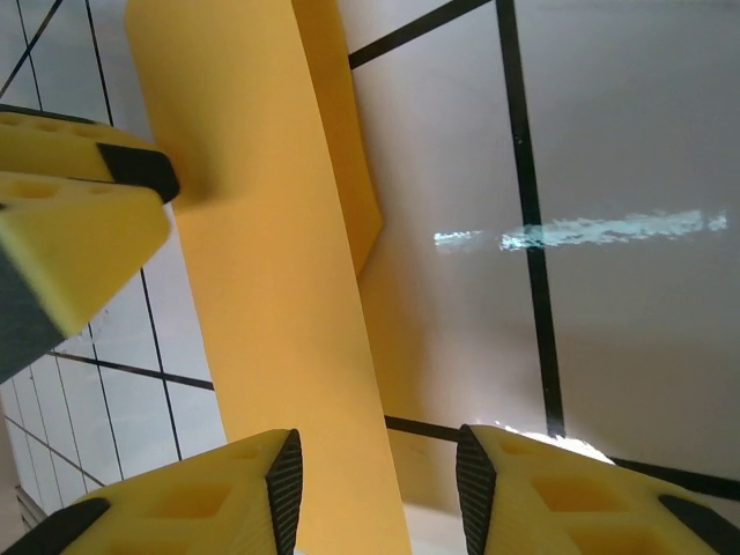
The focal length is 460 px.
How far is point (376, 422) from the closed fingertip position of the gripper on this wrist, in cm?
3.2

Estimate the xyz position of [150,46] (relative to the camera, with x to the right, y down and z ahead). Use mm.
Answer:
(-82, -88, 169)

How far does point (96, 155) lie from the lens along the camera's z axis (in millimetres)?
145

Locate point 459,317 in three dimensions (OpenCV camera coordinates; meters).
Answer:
(0.022, 0.009, 0.112)

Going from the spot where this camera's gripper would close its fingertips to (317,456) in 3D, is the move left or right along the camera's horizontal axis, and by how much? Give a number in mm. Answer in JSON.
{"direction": "left", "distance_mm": 19}

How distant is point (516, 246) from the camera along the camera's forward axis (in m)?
0.099

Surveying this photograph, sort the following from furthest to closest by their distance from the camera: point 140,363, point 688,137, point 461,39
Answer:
point 140,363 > point 461,39 > point 688,137

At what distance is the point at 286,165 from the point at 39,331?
7.5 cm

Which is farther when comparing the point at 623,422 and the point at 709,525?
the point at 623,422

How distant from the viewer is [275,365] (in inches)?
6.01

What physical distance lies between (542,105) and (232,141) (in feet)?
0.311

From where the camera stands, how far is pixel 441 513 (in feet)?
0.416

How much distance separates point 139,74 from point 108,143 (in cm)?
5.6

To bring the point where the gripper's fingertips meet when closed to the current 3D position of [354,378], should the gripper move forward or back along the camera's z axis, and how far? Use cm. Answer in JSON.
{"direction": "forward", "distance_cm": 3.4}

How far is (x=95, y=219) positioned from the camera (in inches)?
4.38

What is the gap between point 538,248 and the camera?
0.315ft

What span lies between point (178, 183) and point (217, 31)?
0.166 ft

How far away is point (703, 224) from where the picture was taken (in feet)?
0.252

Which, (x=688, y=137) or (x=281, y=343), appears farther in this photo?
(x=281, y=343)

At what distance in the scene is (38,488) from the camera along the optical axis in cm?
51.8

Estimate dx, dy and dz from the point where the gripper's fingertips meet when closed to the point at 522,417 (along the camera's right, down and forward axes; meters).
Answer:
(0.033, -0.003, 0.012)

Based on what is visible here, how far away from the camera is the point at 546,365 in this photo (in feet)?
0.326

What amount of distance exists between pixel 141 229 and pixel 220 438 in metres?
0.118

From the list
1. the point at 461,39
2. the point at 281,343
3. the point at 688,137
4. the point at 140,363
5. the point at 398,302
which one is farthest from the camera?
the point at 140,363

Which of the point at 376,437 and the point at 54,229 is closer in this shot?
the point at 54,229

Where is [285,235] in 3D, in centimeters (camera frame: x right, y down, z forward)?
(-2.5, -1.4, 13.5)

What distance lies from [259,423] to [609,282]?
5.09 inches
